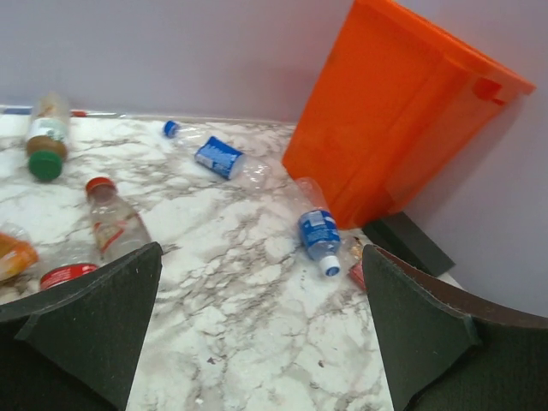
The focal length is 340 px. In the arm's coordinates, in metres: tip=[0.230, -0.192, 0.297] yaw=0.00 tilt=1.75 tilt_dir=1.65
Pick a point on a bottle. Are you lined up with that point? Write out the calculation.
Bottle: pixel (121, 233)
Going straight down, the gripper lands: below the image
Error right in the image: about -0.100 m
Error up in the image: about 0.190 m
Image right, in the arm's axes = (cos(yaw), sin(yaw)) = (cos(0.00), sin(0.00)) = (1.000, 0.000)
Image up, in the arm's axes = (-sin(yaw), cos(yaw)) = (0.000, 1.000)
Move = error right * image right + error up * image up = -0.100 * (1.000, 0.000) + 0.190 * (0.000, 1.000) = (-0.100, 0.190) m
Goal = tip + move = (0.230, -0.192) + (-0.100, 0.190) = (0.130, -0.002) m
Length of the move = sqrt((-0.100)^2 + 0.190^2) = 0.215 m
Lined up (within 0.02 m)? 0.215 >= 0.02, so no
